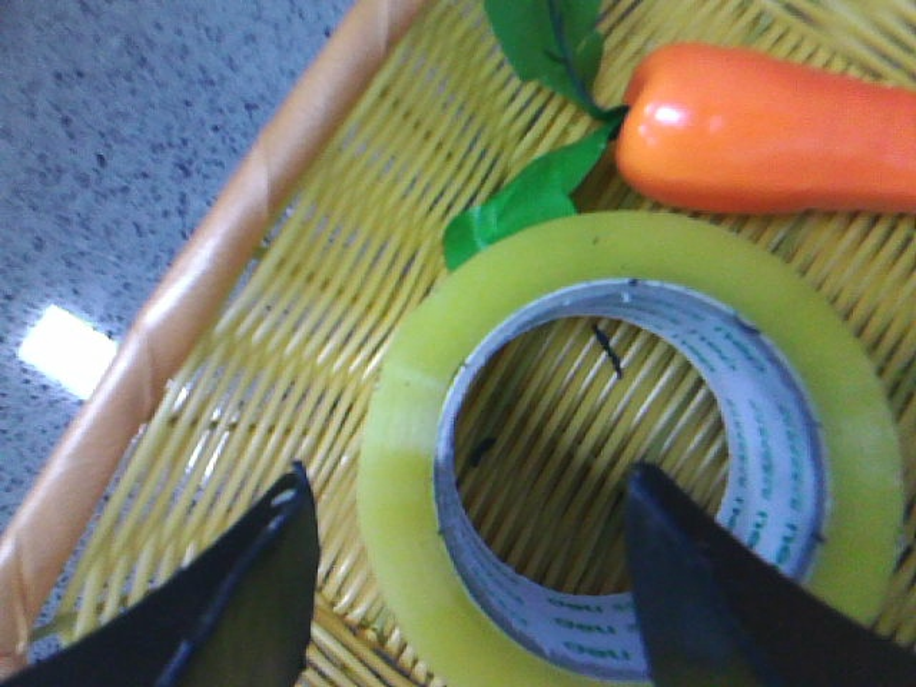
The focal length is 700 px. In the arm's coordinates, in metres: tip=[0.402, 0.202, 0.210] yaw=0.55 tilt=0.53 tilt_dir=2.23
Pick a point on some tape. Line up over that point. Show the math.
Tape: pixel (812, 500)
Where the gripper would land: (484, 490)
Offset right in the picture ≈ 0.070 m
Offset up in the picture ≈ -0.001 m
Picture right, in the arm's axes = (cos(yaw), sin(yaw)) = (cos(0.55), sin(0.55)) = (0.853, 0.523)
Picture up, in the arm's axes = (-sin(yaw), cos(yaw)) = (-0.523, 0.853)
Move = offset right × picture right + offset up × picture up = 0.070 × (0.853, 0.523) + (-0.001) × (-0.523, 0.853) = (0.060, 0.036) m
Goal = tip + move = (0.402, 0.202) + (0.060, 0.036) = (0.462, 0.238) m
Distance to move = √(0.060² + 0.036²) = 0.070 m
Already lined up (within 0.02 m)? 0.070 ≥ 0.02, so no
